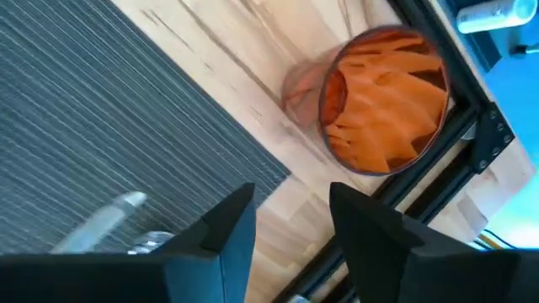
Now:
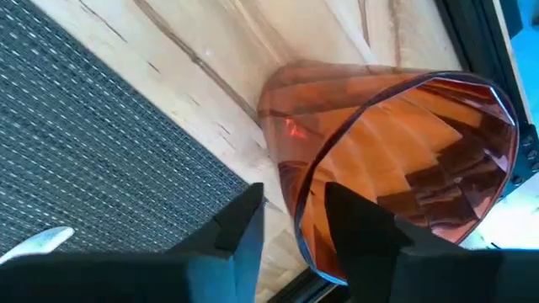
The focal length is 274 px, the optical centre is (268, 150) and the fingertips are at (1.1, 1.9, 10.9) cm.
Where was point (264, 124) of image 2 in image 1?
[286, 109]
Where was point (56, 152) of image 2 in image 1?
[139, 130]
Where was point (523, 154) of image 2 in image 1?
[492, 126]
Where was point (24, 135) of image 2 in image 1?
[116, 113]
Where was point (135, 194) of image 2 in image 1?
[192, 165]
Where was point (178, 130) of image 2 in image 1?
[225, 114]
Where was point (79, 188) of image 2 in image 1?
[153, 160]
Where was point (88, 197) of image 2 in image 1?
[158, 167]
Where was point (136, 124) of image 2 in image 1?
[195, 108]
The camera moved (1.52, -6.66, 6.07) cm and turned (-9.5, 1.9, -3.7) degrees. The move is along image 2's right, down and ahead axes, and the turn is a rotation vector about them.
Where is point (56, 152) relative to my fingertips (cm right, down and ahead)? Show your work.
In image 1: (139, 130)
Lens distortion: small
With the camera's turn undone = (139, 130) rotated by (9.5, -1.9, 3.7) degrees = (127, 74)
Disparity in y = 74 - 152 = -78 px
Pixels from centre = 74 - 150 = -76 px
Depth = (focal length · move down - pixels from centre · move ahead) / disparity = (274 · (-6.66) - (-76) · 6.07) / (-78) = (-1824.84 - (-461.32)) / (-78) = -1363.52 / (-78) = 17.5 cm
Right of the camera = (x - centre x) · depth / focal length = (56 - 268) · 17.5 / 274 = -13.5 cm
Down from the camera = (y - centre y) · depth / focal length = (152 - 150) · 17.5 / 274 = 0.1 cm
From the fingertips = (right, down, depth) - fingertips = (-13.5, 0.1, 17.5) - (1.1, 1.9, 10.9) = (-14.6, -1.8, 6.6) cm
Between the fingers? no
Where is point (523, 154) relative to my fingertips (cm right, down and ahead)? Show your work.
In image 1: (492, 126)
Lens distortion: small
With the camera's turn undone = (492, 126) rotated by (9.5, -1.9, 3.7) degrees = (485, 95)
Disparity in y = 95 - 154 = -59 px
Pixels from centre = 95 - 150 = -55 px
Depth = (focal length · move down - pixels from centre · move ahead) / disparity = (274 · (-6.66) - (-55) · 6.07) / (-59) = (-1824.84 - (-333.85)) / (-59) = -1490.99 / (-59) = 25.3 cm
Right of the camera ≈ 23.8 cm
Down from the camera ≈ 0.3 cm
From the fingertips = (right, down, depth) - fingertips = (23.8, 0.3, 25.3) - (1.1, 1.9, 10.9) = (22.7, -1.6, 14.4) cm
Between the fingers? no
